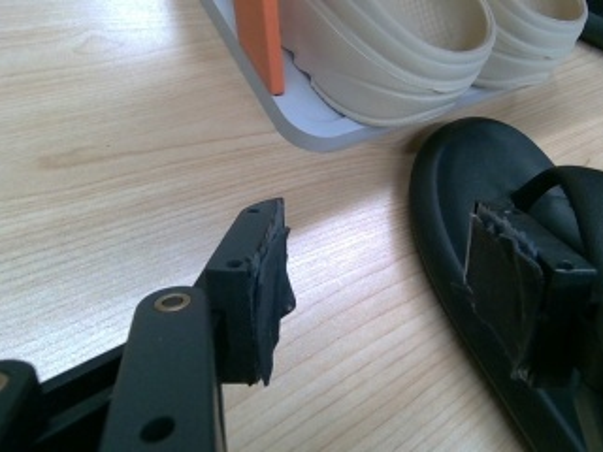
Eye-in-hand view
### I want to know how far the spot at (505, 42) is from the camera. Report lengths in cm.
21.3 centimeters

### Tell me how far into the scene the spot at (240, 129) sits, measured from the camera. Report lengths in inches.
7.9 inches

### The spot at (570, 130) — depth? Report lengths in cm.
27.5 centimeters

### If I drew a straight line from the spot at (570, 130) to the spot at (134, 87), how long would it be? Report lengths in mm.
280 millimeters

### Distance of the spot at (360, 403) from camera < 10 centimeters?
no

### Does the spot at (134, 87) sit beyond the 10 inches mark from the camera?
no

